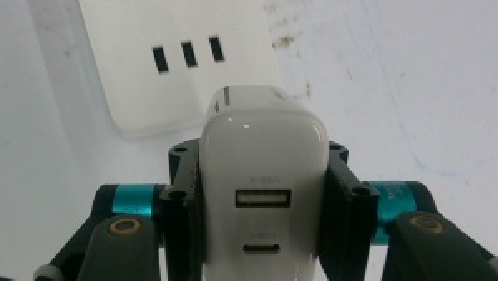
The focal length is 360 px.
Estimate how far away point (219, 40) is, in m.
0.17
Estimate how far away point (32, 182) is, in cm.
18.4
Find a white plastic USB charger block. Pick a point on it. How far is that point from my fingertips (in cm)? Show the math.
Where the fingertips would meet: at (253, 210), depth ≈ 11.2 cm
White plastic USB charger block: at (263, 143), depth ≈ 9.1 cm
Ahead = object depth - fingertip depth = 9.1 - 11.2 = -2.1 cm
Right of the fingertips ≈ 0.1 cm
Down from the fingertips ≈ -1.8 cm
Distance = sqrt(ahead^2 + right^2 + down^2) = sqrt((-2.1)^2 + 0.1^2 + (-1.8)^2) = 2.8 cm
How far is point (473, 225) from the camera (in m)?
0.25
